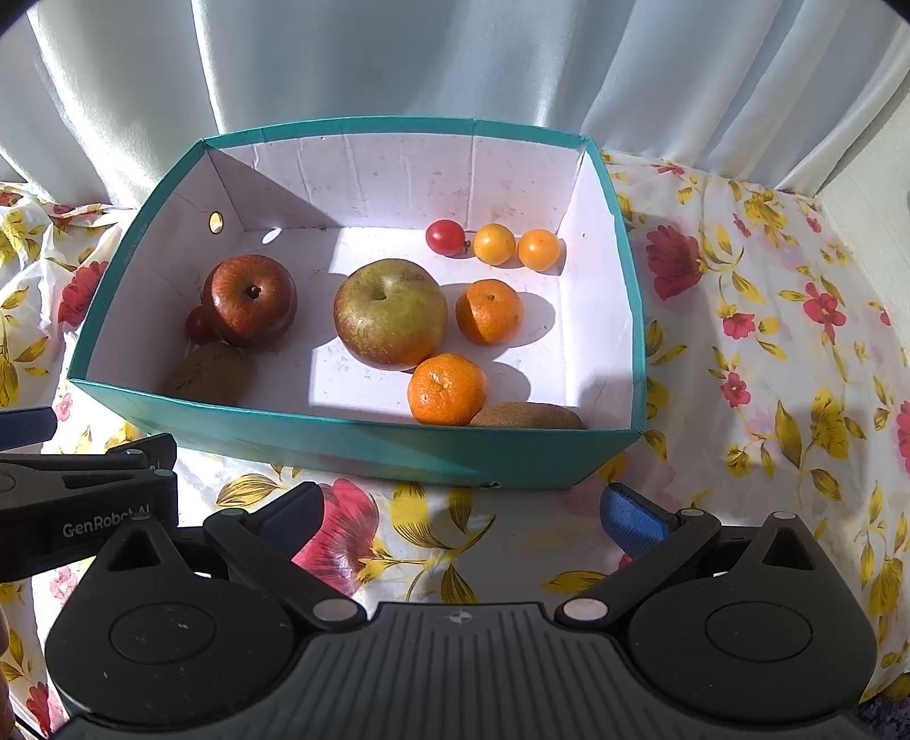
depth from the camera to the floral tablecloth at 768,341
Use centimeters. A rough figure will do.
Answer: The floral tablecloth at 768,341 sits 30 centimeters from the camera.
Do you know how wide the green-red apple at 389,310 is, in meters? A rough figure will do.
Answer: Edge to edge, the green-red apple at 389,310 spans 0.07 meters.
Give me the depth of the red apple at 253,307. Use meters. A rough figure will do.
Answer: The camera sees the red apple at 253,307 at a depth of 0.24 meters.
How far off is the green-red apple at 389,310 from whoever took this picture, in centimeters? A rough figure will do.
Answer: The distance between the lens and the green-red apple at 389,310 is 23 centimeters.
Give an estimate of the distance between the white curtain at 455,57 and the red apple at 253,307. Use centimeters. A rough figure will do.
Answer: The Euclidean distance from the white curtain at 455,57 to the red apple at 253,307 measures 26 centimeters.
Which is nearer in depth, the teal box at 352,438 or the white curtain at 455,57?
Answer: Out of the teal box at 352,438 and the white curtain at 455,57, closest to the camera is the teal box.
